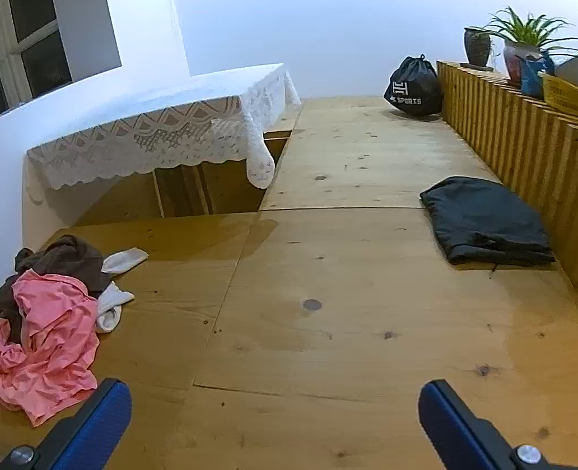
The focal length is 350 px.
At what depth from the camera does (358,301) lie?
23.64 inches

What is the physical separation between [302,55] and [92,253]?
1746 mm

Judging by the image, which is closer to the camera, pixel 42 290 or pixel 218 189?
pixel 42 290

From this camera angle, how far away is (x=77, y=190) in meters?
1.091

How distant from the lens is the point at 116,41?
4.169ft

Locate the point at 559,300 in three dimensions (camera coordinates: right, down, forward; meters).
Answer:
(0.540, 0.108, 0.531)

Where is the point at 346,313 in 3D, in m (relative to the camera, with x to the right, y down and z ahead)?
(0.099, 0.133, 0.581)

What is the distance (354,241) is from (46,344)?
0.659 meters

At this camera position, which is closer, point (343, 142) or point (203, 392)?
point (203, 392)

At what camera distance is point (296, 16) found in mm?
1756

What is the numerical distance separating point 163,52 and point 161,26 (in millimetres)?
174

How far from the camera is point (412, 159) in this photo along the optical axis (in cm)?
112.0

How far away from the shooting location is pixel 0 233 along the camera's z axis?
2.478 feet

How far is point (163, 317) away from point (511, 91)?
111.3 centimetres

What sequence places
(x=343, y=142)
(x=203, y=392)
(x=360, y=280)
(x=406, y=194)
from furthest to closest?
1. (x=343, y=142)
2. (x=406, y=194)
3. (x=360, y=280)
4. (x=203, y=392)

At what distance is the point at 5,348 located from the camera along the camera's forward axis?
49.6 cm

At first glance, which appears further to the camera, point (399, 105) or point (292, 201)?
point (399, 105)

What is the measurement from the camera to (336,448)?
38.3cm

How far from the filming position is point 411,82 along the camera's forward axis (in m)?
1.459

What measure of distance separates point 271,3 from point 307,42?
327 mm

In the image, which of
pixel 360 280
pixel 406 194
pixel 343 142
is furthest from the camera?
pixel 343 142

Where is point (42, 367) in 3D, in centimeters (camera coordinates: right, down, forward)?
(-44.6, 22.5, 47.9)

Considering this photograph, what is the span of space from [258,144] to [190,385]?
543 mm
